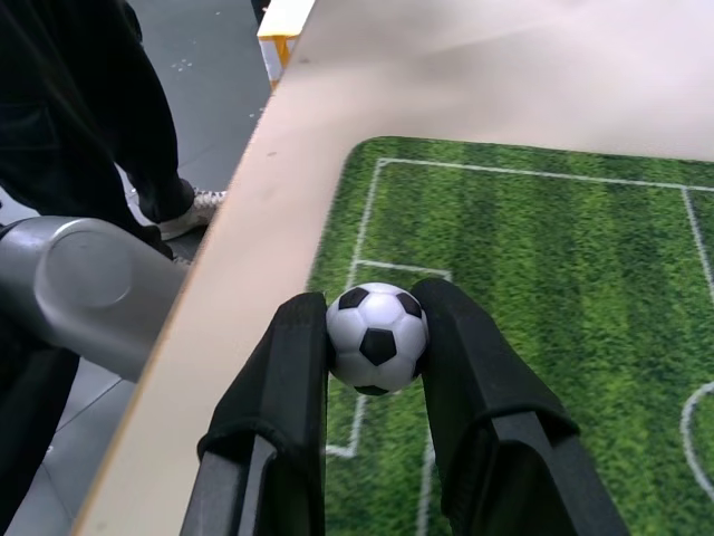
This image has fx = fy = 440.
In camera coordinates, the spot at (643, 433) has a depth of 0.109 m.
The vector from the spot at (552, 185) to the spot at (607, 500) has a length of 0.124 m.
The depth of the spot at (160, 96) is 0.783 m.
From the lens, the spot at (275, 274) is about 0.143 m away.
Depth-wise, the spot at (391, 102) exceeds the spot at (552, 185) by 0.035 m.
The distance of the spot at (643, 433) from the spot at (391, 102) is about 0.150 m.
